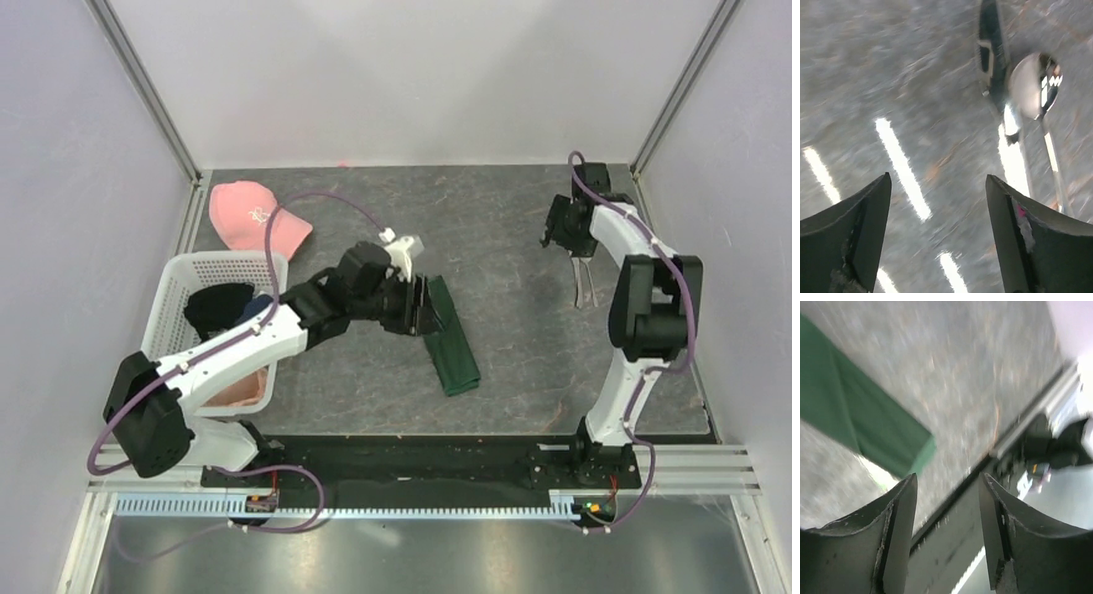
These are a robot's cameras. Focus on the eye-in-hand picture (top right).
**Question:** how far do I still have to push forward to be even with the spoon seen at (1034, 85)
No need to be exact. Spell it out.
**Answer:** sixty-eight millimetres

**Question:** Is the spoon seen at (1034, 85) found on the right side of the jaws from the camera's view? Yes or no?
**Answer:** yes

